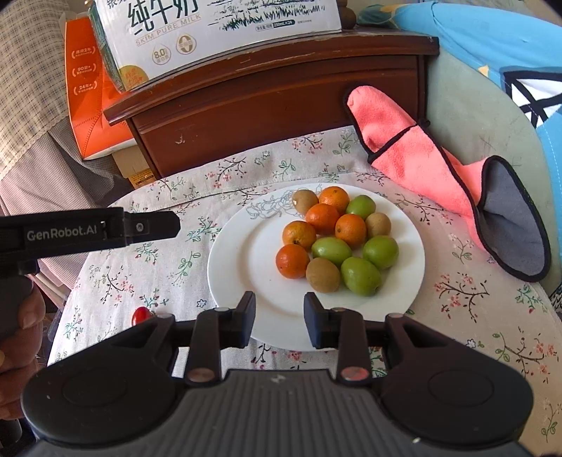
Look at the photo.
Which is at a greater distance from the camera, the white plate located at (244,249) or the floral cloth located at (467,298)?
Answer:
the white plate
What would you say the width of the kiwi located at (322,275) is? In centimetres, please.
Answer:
2.8 cm
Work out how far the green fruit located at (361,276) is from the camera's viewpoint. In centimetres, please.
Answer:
19.3 cm
